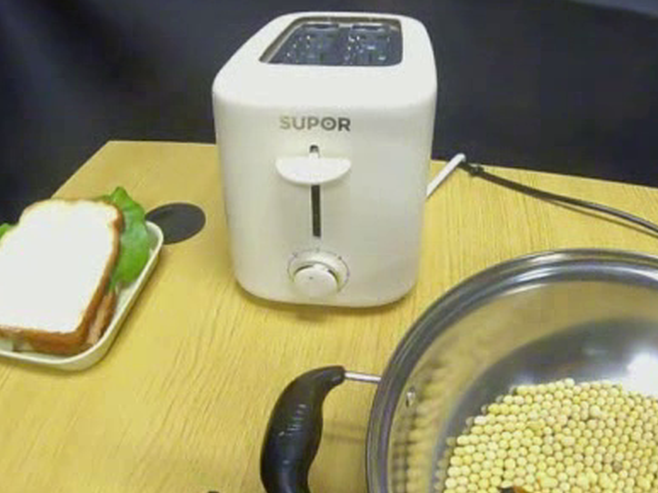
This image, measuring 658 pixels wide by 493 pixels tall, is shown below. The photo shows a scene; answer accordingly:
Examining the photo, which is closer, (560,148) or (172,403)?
(172,403)

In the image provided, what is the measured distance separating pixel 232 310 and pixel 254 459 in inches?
4.64

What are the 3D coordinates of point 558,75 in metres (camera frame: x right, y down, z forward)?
(0.241, -0.212, 0.520)

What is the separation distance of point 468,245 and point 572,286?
0.14 m

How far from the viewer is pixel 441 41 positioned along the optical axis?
516 mm

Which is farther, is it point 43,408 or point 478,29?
point 478,29

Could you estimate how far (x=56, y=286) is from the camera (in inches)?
11.94

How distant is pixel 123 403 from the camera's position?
277 millimetres

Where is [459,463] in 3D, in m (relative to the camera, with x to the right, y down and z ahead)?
(0.063, 0.121, 0.243)

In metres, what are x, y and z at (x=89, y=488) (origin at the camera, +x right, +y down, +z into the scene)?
(-0.125, 0.136, 0.231)

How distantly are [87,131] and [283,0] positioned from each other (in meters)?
0.28

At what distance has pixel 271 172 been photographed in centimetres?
27.6

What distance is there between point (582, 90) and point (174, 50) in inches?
17.31

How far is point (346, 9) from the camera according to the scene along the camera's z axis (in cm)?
50.5

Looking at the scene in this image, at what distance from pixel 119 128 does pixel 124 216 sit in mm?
274

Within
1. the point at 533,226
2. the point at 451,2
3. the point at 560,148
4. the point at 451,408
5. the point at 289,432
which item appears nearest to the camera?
the point at 289,432

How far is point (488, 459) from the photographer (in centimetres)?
24.5

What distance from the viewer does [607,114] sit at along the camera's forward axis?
536mm

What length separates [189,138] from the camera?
0.58 m

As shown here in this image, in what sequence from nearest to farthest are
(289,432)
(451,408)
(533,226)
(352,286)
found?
1. (289,432)
2. (451,408)
3. (352,286)
4. (533,226)

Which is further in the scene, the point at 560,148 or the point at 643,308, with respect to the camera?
the point at 560,148

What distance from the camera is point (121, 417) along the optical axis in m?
0.27

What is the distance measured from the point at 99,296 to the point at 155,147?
275 mm
